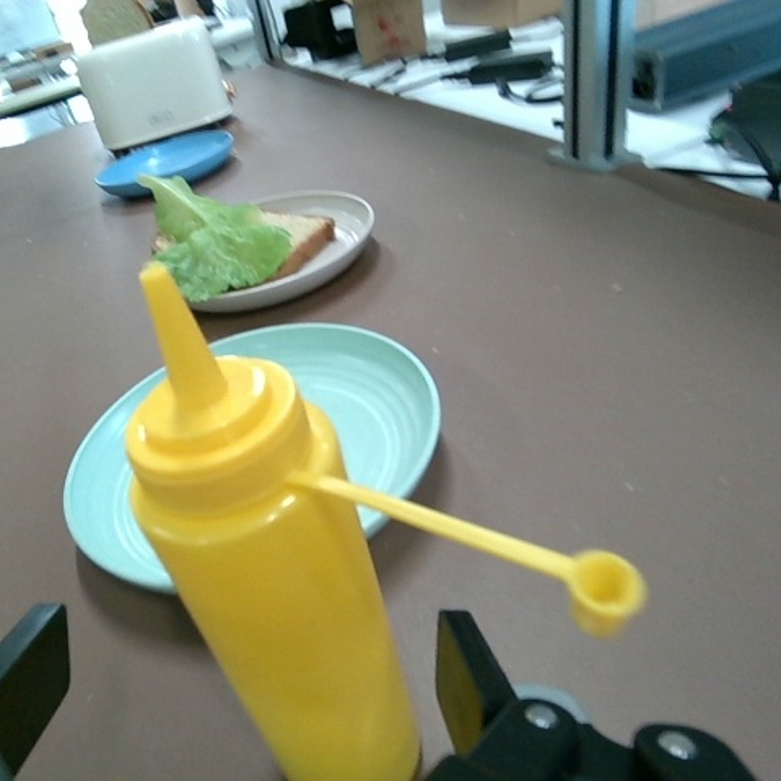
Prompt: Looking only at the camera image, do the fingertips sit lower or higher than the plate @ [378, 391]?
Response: The fingertips are lower in the camera image.

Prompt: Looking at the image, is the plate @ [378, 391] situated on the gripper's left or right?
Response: Right for the plate @ [378, 391].

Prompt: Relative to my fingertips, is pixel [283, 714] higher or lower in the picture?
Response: Pixel [283, 714] is lower in the picture.

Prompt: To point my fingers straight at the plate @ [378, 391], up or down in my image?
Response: It has to go up to point at the plate @ [378, 391].

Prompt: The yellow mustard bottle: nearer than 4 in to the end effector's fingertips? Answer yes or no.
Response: Yes.

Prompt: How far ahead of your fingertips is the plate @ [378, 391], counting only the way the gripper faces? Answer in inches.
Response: About 7.7 in, forward only.

